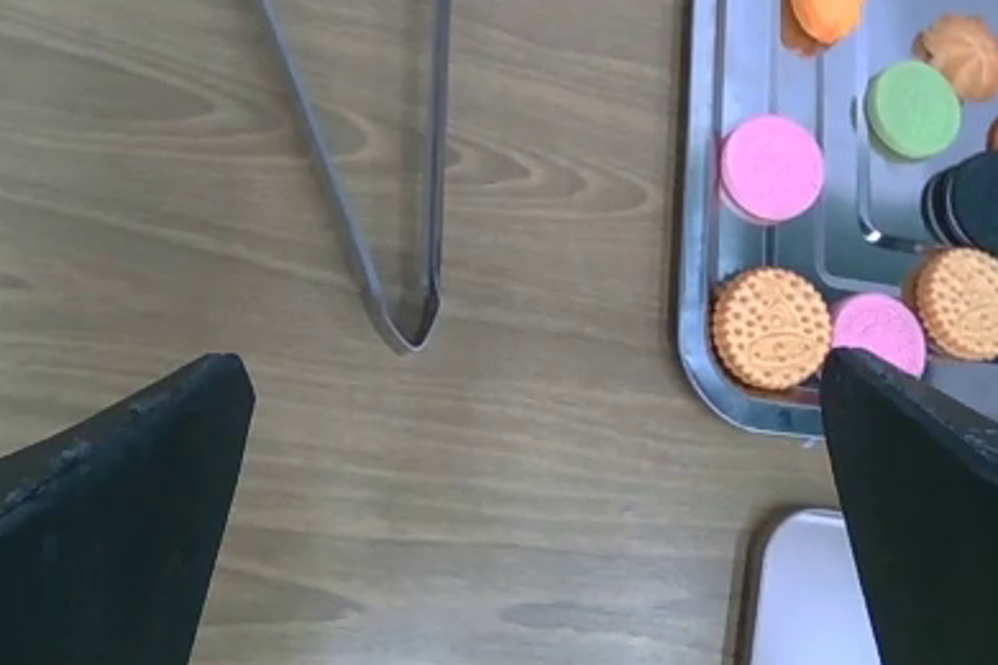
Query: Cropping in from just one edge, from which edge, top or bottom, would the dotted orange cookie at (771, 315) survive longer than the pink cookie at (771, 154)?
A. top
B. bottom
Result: A.
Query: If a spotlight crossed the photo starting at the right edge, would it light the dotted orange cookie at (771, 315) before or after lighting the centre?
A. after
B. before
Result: B.
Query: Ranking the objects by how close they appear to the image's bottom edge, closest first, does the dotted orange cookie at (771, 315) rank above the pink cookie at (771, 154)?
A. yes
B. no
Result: A.
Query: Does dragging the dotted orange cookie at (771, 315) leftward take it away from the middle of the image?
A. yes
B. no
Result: B.
